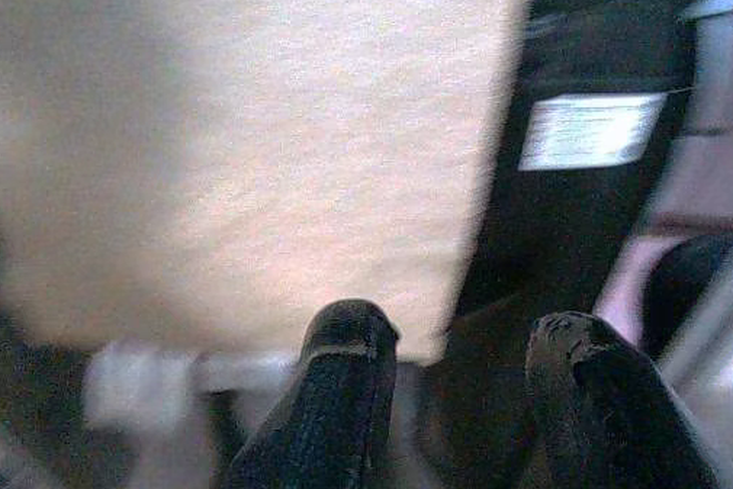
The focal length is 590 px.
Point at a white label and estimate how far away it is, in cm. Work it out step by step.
Position in the image: (588, 131)
Edge pixels: (526, 133), (652, 129)
Apparent span = √((652 - 526)² + (133 - 129)²) = 126 px
True span ≈ 7.0 cm
Depth = focal length · true span / apparent span = 590 · 7.0 / 126 = 32.8 cm
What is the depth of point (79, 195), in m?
0.322
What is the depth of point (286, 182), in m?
0.313
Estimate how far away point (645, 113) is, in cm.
30.7
